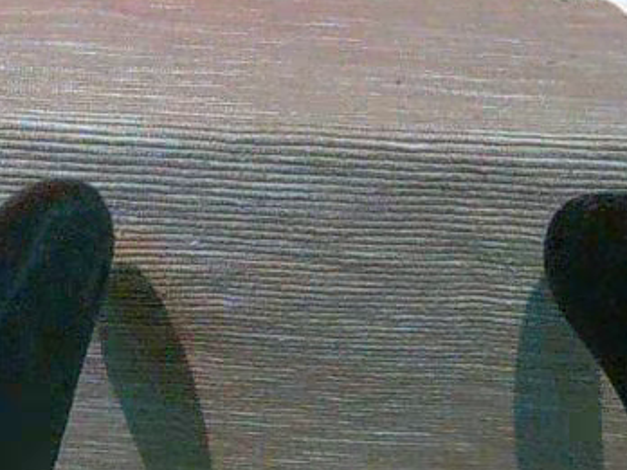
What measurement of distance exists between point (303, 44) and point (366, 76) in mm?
23

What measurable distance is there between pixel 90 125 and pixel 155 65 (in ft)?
0.09

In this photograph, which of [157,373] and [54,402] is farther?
[157,373]

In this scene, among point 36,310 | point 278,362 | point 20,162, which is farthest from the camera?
point 278,362

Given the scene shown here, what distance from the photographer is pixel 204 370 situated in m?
0.13

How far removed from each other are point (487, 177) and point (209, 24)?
77mm

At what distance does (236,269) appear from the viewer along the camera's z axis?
0.12 meters

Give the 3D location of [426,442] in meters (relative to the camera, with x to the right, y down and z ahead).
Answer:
(0.021, 0.039, 0.144)

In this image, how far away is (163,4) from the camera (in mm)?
172

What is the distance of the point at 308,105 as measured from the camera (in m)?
0.12

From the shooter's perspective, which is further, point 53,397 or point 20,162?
point 20,162

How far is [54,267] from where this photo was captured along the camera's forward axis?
0.08 metres

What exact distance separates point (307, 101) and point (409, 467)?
3.03 inches

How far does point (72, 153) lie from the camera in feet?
0.36

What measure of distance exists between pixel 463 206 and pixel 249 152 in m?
0.03

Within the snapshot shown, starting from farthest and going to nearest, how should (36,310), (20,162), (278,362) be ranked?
(278,362), (20,162), (36,310)

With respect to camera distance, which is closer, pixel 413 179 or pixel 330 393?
pixel 413 179

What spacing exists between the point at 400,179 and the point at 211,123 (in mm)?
30

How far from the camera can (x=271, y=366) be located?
132 millimetres

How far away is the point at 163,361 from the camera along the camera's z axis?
13.2 centimetres

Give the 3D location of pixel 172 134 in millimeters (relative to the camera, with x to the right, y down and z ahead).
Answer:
(-22, -16, 110)

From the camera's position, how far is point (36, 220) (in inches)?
3.28

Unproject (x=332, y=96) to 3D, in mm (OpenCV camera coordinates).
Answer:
(3, -24, 122)
